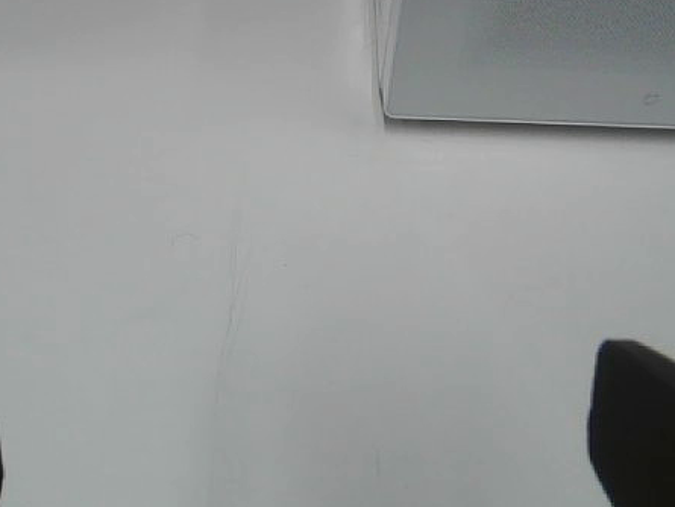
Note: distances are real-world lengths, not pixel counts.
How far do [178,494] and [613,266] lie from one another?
0.29 m

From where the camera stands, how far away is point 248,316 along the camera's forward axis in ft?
1.43

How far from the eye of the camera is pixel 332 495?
1.229 ft

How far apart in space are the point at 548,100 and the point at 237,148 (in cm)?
21.7

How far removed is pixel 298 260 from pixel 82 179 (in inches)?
6.30

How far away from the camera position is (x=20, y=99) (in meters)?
0.54

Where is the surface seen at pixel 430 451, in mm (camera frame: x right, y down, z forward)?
(47, 101, 393)

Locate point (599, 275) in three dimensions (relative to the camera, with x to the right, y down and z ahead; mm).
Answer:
(160, 13, 470)

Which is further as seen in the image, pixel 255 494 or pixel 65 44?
pixel 65 44

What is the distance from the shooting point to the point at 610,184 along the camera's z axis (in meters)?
0.52

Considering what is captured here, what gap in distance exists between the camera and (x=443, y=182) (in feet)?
1.68

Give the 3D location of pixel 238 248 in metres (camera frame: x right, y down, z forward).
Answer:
(-0.062, -0.003, 0.467)

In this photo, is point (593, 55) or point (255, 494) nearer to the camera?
point (255, 494)

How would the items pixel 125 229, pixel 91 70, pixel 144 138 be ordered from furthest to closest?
1. pixel 91 70
2. pixel 144 138
3. pixel 125 229

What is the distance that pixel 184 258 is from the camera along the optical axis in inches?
18.09

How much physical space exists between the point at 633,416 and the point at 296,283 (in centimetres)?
34.8

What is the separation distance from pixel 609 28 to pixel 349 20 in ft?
0.73

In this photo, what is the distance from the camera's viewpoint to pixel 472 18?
466 mm

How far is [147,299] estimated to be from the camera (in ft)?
1.44

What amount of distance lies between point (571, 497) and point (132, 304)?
257 mm

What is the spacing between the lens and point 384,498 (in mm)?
376

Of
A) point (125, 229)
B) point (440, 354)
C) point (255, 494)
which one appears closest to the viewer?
point (255, 494)

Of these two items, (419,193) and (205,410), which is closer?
(205,410)
